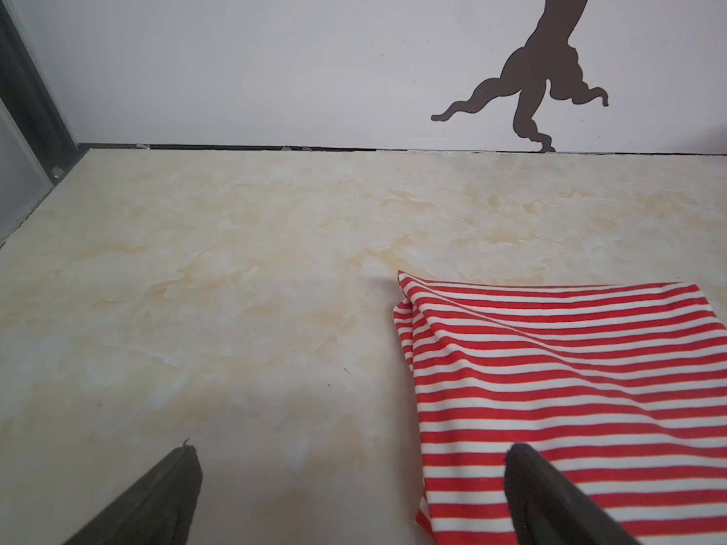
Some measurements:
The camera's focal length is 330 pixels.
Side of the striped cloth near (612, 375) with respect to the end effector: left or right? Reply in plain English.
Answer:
To bring the tool in line with the striped cloth near (612, 375), nudge it right.
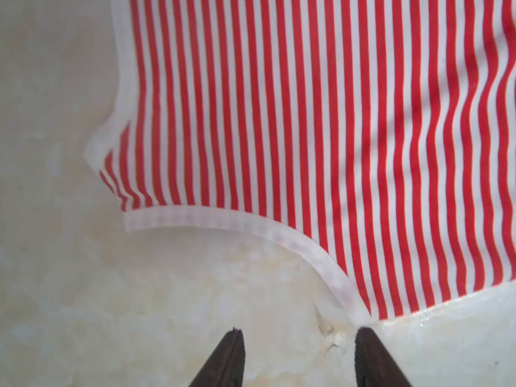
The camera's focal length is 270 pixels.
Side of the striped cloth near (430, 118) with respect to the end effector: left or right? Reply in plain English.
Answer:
To bring the tool in line with the striped cloth near (430, 118), nudge it right.
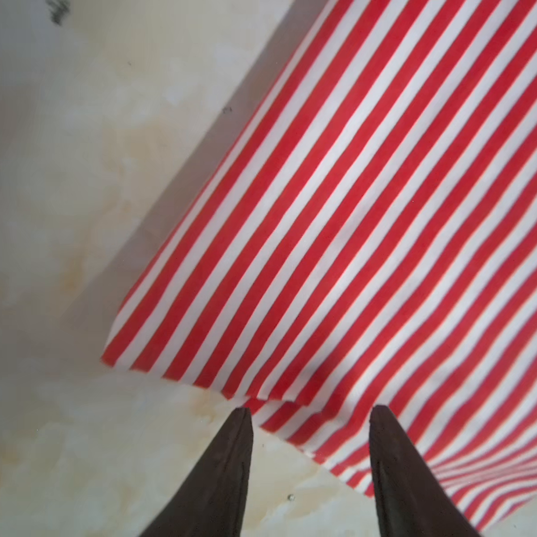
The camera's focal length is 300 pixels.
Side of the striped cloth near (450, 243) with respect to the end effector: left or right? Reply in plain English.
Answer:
To bring the tool in line with the striped cloth near (450, 243), nudge it right.
